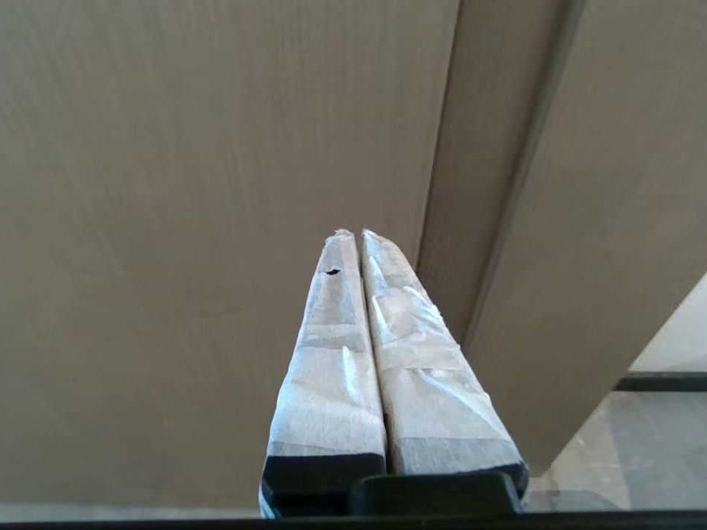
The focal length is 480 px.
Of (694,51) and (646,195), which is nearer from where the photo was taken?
(694,51)

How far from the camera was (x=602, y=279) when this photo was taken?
430 millimetres

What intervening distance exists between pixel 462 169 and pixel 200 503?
0.588 meters

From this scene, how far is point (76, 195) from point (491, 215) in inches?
11.68

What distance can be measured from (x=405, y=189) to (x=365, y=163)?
30 mm

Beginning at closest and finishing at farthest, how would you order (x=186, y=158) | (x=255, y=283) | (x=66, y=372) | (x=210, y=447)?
(x=186, y=158) → (x=255, y=283) → (x=66, y=372) → (x=210, y=447)

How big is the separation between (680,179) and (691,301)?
1.485ft

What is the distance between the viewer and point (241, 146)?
0.262m

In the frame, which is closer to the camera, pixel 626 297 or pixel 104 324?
pixel 104 324

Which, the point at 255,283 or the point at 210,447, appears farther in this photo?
the point at 210,447

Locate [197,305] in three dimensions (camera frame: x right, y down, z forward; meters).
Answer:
(-0.119, 0.031, 0.355)

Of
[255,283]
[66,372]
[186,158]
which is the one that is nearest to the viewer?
[186,158]

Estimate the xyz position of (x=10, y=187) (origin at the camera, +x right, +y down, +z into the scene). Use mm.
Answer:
(-209, -47, 275)

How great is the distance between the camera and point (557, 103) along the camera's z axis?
313 mm

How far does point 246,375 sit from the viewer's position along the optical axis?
42.3 cm

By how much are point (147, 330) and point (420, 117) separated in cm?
27.0

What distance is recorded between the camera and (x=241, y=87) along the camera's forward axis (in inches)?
9.39

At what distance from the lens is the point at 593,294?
0.444 metres

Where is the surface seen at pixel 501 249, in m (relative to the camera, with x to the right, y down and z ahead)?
(0.120, -0.013, 0.402)

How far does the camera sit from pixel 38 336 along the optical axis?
1.241 feet

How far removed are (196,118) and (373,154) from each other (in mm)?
97

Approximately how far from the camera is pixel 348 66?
0.233 m

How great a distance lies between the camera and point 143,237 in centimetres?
30.6
